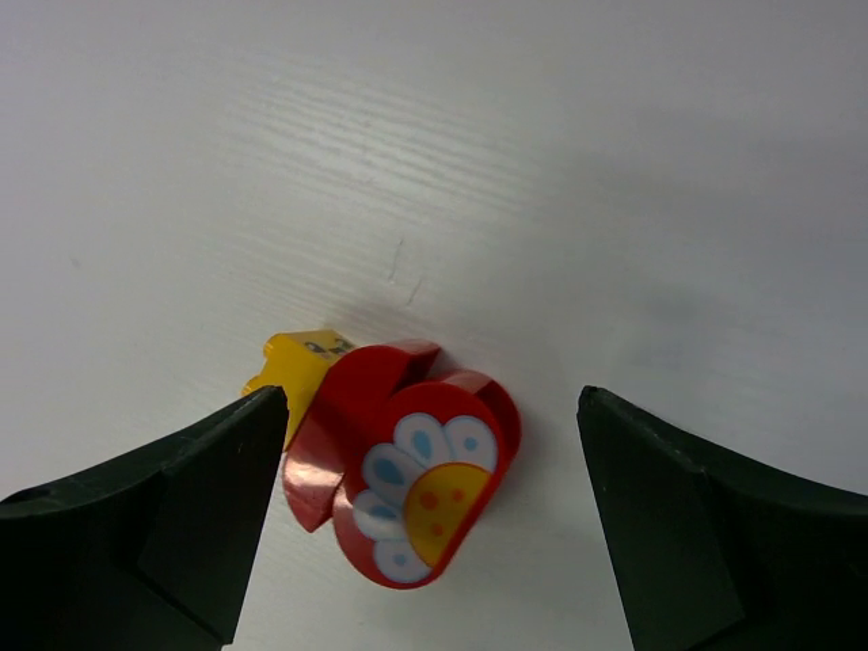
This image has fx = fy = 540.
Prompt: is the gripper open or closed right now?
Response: open

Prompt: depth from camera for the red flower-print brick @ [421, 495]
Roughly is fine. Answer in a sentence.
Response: The camera sees the red flower-print brick @ [421, 495] at a depth of 152 millimeters.

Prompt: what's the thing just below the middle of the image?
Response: It's a red toy brick with a white-petaled flower printed on it.

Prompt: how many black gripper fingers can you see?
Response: two

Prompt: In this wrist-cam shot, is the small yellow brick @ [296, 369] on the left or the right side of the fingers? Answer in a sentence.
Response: To reach the small yellow brick @ [296, 369], the hand has to go left.

